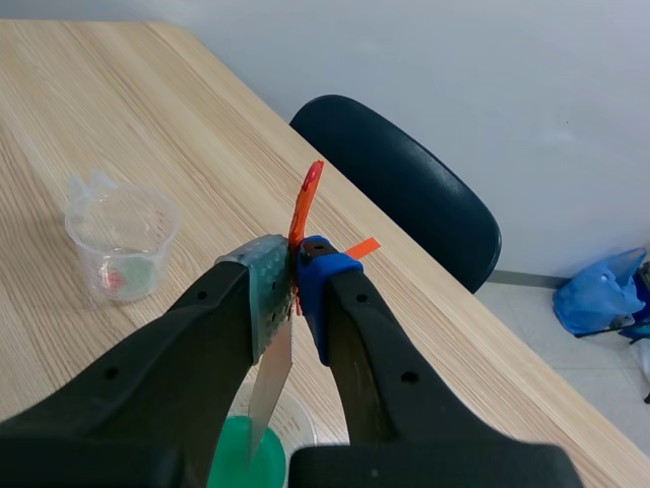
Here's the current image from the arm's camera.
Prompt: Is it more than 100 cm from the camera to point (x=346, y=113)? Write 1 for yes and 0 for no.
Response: 0

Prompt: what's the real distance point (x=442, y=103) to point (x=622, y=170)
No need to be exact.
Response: 77 cm

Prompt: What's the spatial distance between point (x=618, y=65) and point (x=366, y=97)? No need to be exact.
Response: 69 cm

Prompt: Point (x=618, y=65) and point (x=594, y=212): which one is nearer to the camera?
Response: point (x=618, y=65)

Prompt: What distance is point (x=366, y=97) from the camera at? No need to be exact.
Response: 101 cm

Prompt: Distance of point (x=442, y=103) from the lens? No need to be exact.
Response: 106 cm

